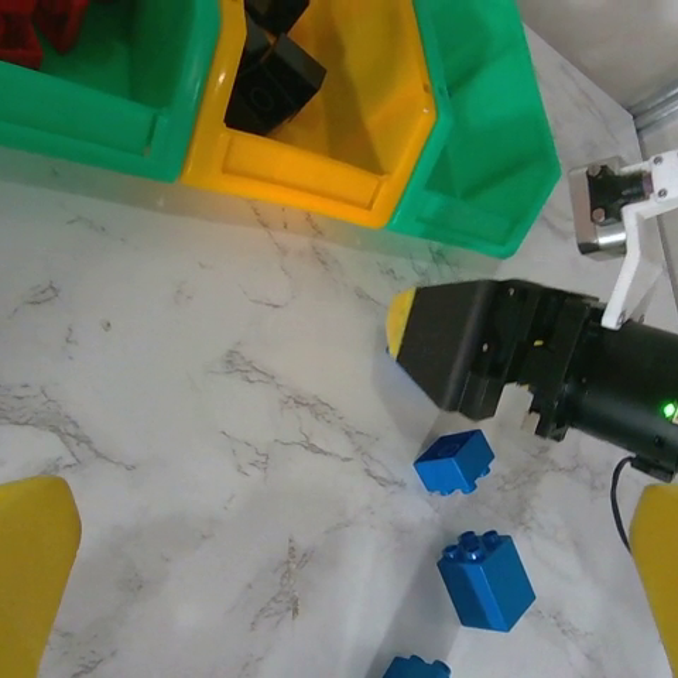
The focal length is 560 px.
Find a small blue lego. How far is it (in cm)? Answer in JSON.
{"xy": [480, 568], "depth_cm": 28.6}
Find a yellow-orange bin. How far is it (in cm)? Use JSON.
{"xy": [380, 81], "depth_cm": 31.2}
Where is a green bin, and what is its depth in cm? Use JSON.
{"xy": [113, 105], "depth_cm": 21.1}
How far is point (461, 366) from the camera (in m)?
0.236
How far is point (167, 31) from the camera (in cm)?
23.0
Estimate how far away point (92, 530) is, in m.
0.208
